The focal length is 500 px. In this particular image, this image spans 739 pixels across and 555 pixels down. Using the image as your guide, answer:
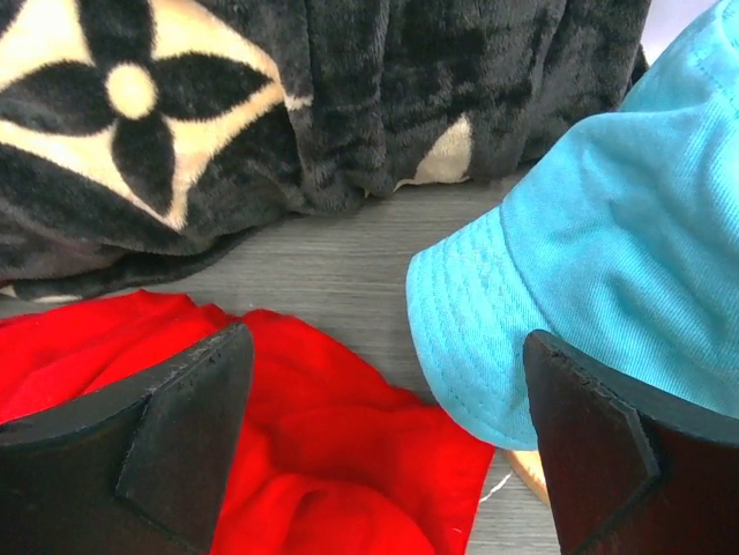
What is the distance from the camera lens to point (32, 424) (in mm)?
77

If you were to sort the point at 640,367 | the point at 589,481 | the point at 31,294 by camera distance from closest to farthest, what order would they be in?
the point at 589,481, the point at 640,367, the point at 31,294

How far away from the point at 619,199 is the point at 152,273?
28.2 centimetres

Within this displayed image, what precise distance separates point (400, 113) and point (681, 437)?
0.211 meters

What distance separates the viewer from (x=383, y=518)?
22.4 cm

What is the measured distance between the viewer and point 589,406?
96 mm

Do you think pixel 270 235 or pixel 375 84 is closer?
pixel 375 84

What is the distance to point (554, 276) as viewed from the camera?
0.138m

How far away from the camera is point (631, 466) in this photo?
7.9 centimetres

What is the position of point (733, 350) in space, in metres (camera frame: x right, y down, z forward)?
(0.077, 0.015, 0.101)

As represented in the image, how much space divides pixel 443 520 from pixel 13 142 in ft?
0.852

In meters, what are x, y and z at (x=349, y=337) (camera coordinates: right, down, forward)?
(-0.012, 0.036, 0.307)

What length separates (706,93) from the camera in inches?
3.91

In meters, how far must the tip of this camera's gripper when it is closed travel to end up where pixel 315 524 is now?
0.115

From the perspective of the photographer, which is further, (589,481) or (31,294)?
(31,294)

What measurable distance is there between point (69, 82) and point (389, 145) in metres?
0.145

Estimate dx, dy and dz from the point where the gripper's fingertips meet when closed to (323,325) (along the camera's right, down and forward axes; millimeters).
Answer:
(-33, 11, 162)

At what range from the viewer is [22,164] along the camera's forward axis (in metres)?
0.218

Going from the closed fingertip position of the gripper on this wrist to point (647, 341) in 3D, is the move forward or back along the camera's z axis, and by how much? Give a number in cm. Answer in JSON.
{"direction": "back", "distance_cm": 3.1}

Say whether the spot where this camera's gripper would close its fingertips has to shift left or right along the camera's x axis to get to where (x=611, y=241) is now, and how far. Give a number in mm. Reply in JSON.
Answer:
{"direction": "right", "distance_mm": 57}

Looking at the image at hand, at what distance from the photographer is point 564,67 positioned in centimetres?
26.5

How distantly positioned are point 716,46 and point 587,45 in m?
0.184

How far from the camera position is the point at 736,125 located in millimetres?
93

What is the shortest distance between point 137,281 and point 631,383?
0.299 meters

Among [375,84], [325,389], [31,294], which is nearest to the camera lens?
[375,84]

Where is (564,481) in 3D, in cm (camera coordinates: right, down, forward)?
(4.4, 4.6, 11.0)

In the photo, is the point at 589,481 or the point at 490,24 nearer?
the point at 589,481
